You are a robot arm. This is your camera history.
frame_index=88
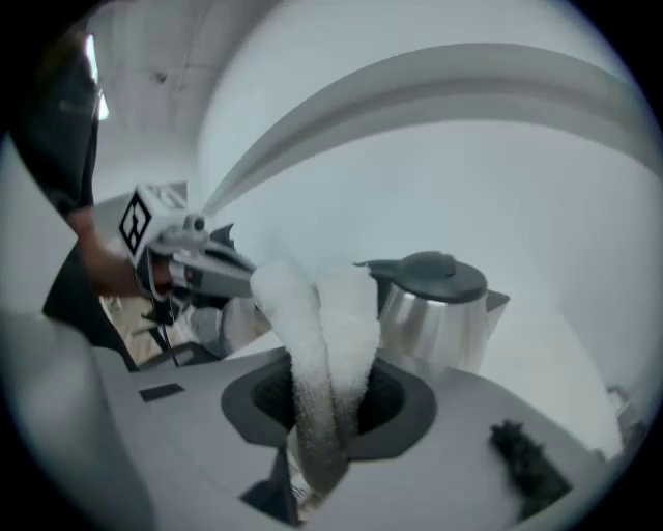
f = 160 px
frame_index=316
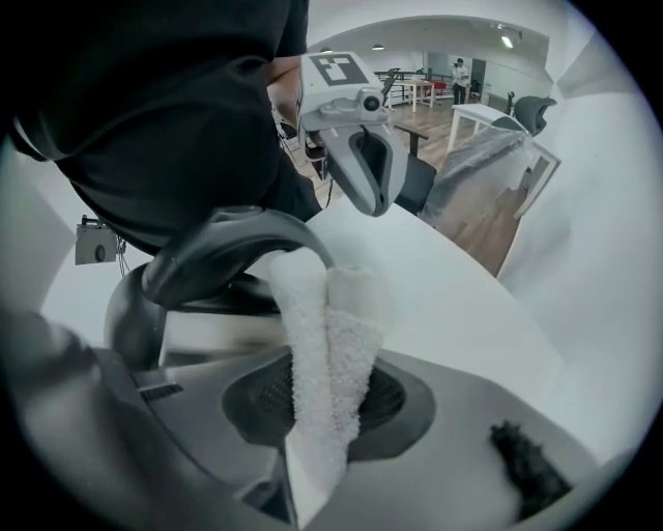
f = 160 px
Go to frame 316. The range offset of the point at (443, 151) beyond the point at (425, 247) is 130.4 cm.
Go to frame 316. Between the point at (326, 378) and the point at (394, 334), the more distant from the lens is the point at (394, 334).
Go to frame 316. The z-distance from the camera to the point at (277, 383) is 6.2 cm.
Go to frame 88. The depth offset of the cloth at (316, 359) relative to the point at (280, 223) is -94.0 cm.
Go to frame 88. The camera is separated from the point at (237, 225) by 159.4 cm.
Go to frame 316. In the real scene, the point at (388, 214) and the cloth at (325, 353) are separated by 31.2 cm, point to point.
